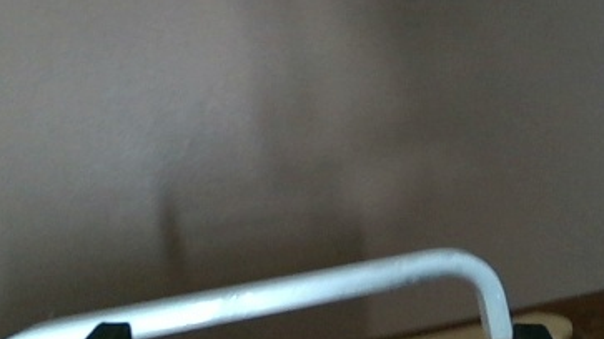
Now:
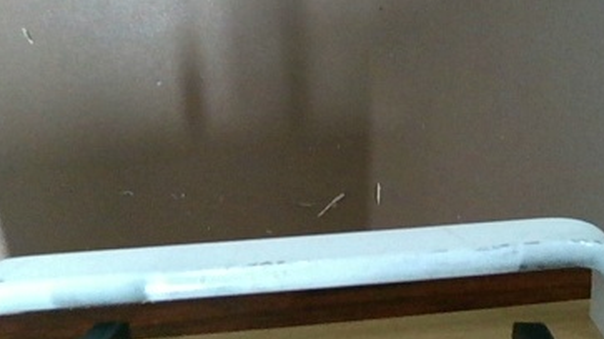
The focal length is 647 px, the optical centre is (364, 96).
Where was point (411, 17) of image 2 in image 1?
[367, 260]
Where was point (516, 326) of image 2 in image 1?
on the gripper
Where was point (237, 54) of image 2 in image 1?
hidden
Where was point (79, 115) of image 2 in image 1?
out of view
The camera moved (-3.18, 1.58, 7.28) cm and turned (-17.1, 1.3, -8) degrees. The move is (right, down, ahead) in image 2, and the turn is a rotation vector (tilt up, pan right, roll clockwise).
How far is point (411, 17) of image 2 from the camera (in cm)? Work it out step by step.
Match in image 1: (367, 260)
Lens distortion: small
Without the rotation = (367, 260) rotated by (17.1, -1.3, 8) degrees = (343, 62)
Parallax in x = 343 - 411 = -68 px
Pixels from centre = 343 - 364 = -21 px
Depth = (focal length * move right - pixels from centre * move ahead) / parallax = (647 * (-3.18) - (-21) * 7.28) / (-68) = (-2057.46 - (-152.88)) / (-68) = -1904.58 / (-68) = 28.0 cm
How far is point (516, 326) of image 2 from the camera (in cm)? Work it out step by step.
Match in image 1: it moves with the camera, so can't triangulate
Estimated depth ~ 14.4 cm
